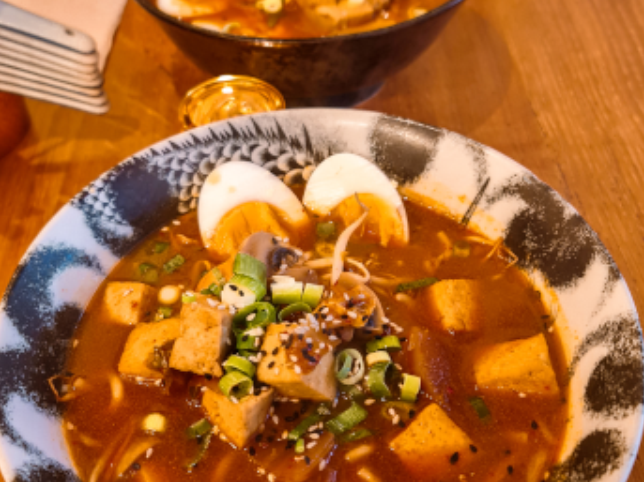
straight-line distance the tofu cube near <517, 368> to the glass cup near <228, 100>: 19 centimetres
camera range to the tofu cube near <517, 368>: 35 centimetres
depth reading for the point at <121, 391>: 36 centimetres
